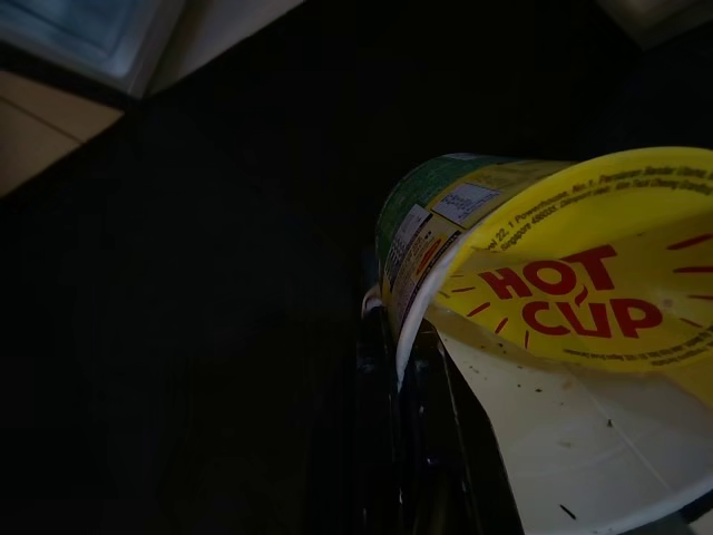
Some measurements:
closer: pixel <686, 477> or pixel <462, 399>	Pixel <462, 399>.
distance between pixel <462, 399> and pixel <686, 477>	7.9 centimeters.
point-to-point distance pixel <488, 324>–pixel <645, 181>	8.4 centimeters.
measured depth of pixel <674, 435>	11.6 centimeters.
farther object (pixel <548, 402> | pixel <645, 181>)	Pixel <548, 402>.
